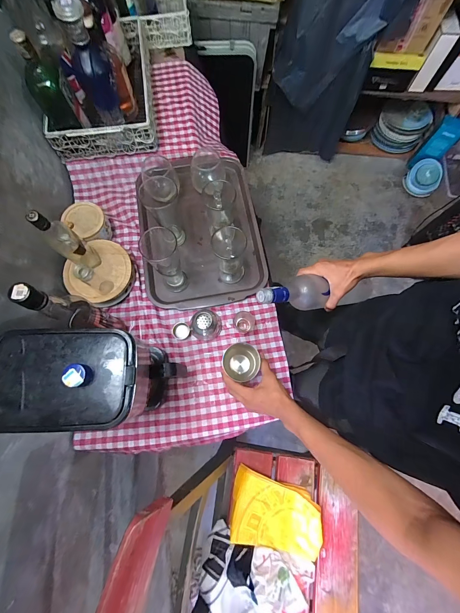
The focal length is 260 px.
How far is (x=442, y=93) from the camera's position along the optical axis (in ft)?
3.901

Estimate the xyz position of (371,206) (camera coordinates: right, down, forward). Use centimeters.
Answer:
(80.4, -56.9, 147.3)

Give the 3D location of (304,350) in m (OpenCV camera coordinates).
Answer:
(0.367, 0.218, 1.275)

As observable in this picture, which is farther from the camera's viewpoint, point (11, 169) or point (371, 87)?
point (371, 87)

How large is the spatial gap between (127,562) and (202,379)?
1.016 feet

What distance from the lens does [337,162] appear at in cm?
153.7

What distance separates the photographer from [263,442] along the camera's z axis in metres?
1.105

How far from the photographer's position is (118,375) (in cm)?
34.9

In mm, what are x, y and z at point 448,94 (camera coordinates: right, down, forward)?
(1006, -974, 1192)

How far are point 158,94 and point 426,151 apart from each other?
1395 millimetres

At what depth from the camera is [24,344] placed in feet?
1.171

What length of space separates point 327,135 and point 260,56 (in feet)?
1.850

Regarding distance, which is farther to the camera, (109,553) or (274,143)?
(274,143)

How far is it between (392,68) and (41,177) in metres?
1.465

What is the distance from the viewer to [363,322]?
18.29 inches

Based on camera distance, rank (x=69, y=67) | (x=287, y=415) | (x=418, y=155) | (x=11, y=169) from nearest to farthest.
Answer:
1. (x=287, y=415)
2. (x=11, y=169)
3. (x=69, y=67)
4. (x=418, y=155)

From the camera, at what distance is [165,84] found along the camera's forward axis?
761 mm

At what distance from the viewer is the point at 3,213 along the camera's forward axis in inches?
18.46

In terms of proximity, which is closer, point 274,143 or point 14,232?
point 14,232

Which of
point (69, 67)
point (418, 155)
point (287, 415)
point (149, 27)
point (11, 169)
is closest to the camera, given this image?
point (287, 415)

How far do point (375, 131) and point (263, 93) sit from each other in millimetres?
688

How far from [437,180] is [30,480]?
1951 mm

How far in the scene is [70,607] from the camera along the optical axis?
1.564 feet
